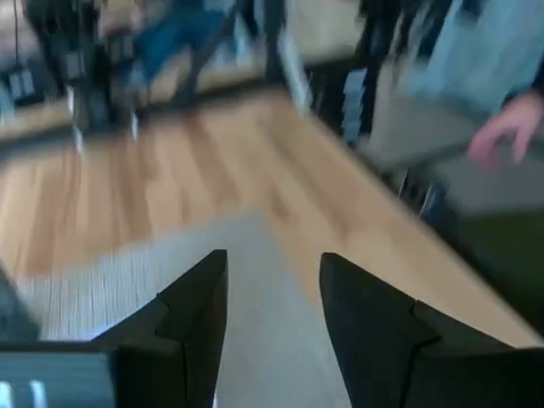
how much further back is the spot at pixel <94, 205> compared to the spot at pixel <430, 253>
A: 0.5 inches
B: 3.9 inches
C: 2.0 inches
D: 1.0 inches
B

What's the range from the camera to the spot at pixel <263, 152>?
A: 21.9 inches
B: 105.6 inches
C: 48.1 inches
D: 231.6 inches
A

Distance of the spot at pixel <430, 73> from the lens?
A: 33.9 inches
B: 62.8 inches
B

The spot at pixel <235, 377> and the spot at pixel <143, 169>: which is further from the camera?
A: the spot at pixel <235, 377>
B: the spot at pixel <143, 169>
B

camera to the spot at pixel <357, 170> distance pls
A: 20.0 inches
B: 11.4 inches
A

